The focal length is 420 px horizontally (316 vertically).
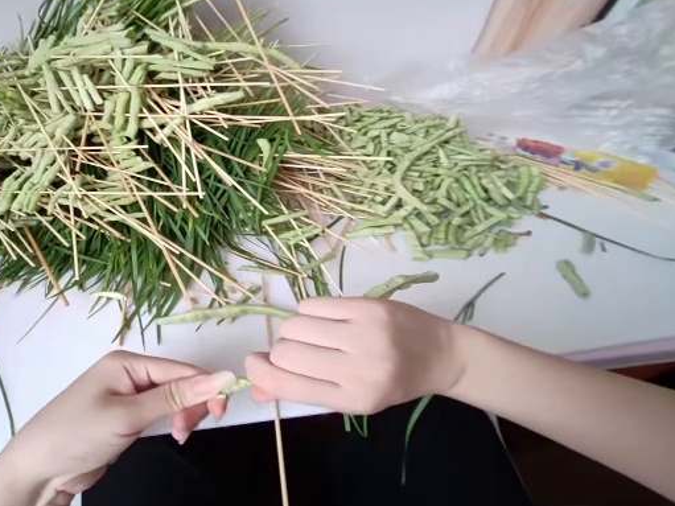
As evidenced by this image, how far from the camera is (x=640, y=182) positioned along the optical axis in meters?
0.669

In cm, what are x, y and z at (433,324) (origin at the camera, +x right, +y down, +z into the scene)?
(4.7, 5.1, 27.3)

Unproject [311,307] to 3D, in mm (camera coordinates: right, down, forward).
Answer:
(-17, 39, 244)

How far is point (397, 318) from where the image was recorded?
24.5 cm

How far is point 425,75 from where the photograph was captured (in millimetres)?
675

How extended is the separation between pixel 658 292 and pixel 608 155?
32.0 centimetres

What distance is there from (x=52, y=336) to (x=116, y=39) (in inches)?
14.59

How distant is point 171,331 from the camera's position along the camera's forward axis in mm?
349

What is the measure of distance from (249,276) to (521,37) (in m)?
0.683

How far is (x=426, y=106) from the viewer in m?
0.638

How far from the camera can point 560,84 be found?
58.9 centimetres

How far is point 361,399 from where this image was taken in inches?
8.99

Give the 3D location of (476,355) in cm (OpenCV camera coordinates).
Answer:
(6.7, 7.1, 27.3)

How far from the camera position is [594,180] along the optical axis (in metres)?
0.653

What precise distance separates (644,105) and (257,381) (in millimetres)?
715

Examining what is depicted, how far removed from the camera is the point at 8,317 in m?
0.317
